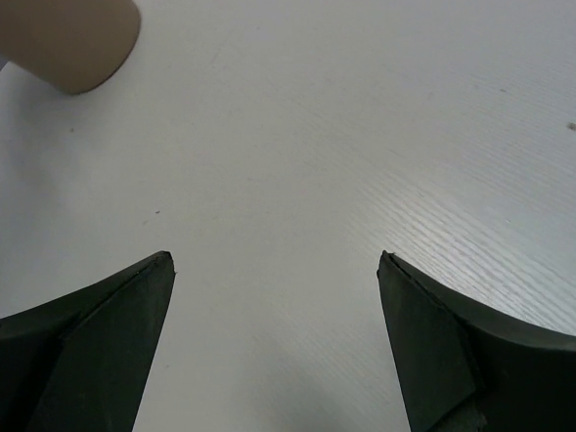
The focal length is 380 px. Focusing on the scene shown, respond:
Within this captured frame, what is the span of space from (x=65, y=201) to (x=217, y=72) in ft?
0.772

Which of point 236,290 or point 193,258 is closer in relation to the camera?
point 236,290

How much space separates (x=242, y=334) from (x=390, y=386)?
122 millimetres

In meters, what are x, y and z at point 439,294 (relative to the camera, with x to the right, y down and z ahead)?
(0.040, 0.021, 0.099)

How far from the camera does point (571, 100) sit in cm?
27.2

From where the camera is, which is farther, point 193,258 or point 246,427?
point 193,258

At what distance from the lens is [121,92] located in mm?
473

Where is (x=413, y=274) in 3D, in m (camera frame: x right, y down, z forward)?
(0.039, 0.018, 0.118)

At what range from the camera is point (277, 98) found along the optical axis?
37.5 centimetres

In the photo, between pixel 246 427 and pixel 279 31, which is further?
pixel 279 31

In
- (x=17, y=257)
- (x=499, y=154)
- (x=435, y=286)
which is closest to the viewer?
(x=435, y=286)

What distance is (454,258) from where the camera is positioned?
0.270 metres

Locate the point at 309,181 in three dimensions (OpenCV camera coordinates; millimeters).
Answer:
(19, -30, 334)

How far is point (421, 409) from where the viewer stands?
10.0 centimetres

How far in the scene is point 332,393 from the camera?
0.273m

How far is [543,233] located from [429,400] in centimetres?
21.2

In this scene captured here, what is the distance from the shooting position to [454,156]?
0.958 ft

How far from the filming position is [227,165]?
37.4cm

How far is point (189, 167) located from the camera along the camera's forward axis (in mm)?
392

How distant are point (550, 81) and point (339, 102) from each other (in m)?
0.162

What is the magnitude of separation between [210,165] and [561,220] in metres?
0.295

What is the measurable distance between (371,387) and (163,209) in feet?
0.835

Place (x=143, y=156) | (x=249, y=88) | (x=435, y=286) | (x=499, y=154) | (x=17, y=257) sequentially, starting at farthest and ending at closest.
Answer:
(x=17, y=257)
(x=143, y=156)
(x=249, y=88)
(x=499, y=154)
(x=435, y=286)
